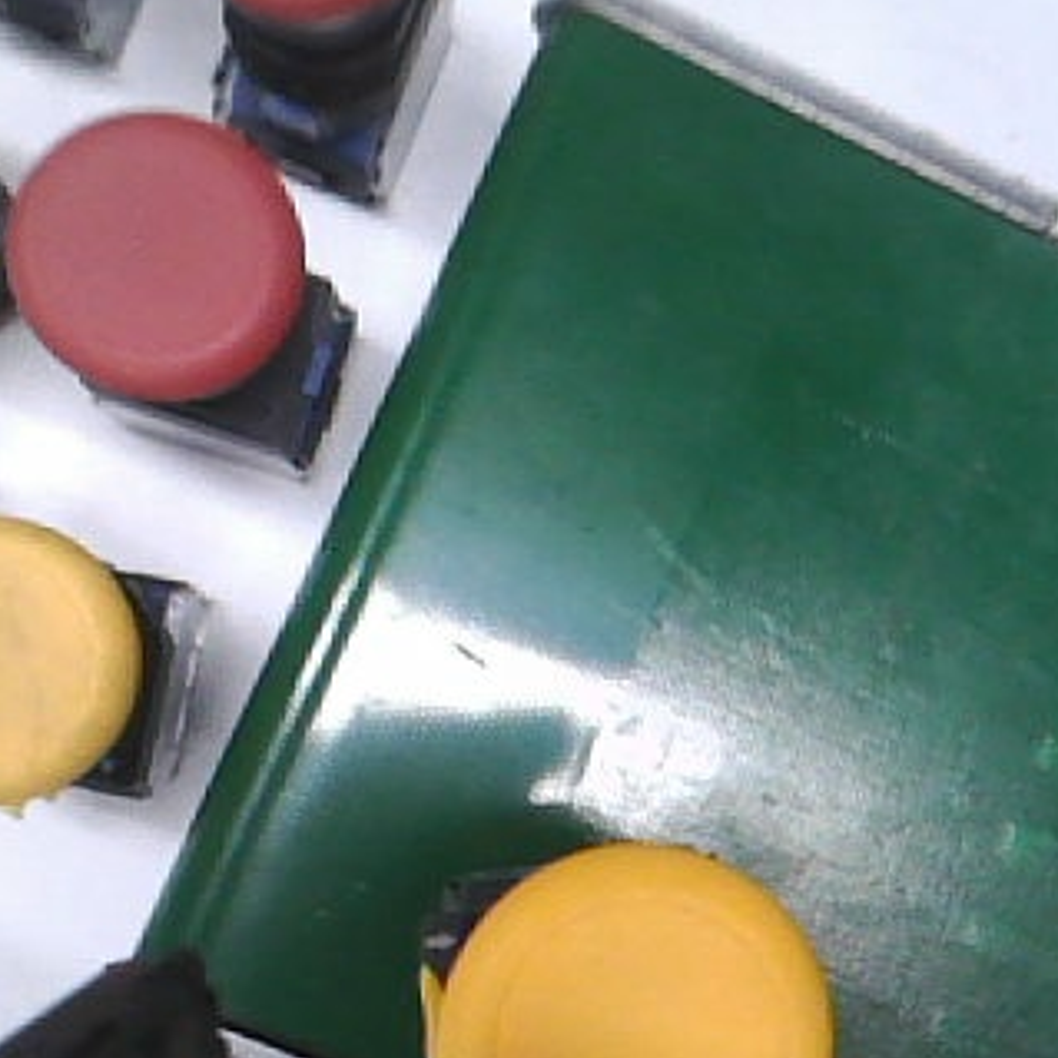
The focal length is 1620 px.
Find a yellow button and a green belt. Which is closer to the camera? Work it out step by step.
Yellow button: at (628, 1039), depth ≈ 17.2 cm
Green belt: at (1039, 804), depth ≈ 23.9 cm
Depths: 17.2 < 23.9
Answer: yellow button
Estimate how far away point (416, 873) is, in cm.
22.5
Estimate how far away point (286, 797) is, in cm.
22.3
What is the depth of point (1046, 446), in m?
0.240
